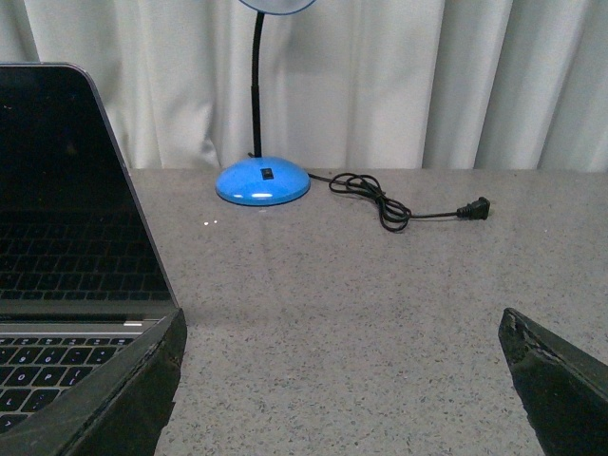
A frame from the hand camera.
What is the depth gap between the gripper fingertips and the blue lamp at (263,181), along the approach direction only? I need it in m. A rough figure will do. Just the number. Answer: 0.42
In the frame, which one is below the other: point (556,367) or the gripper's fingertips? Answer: point (556,367)
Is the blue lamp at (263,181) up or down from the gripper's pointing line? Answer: down
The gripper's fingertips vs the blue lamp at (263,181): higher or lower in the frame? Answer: lower
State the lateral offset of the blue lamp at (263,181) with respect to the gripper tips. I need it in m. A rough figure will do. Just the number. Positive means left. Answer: +0.07
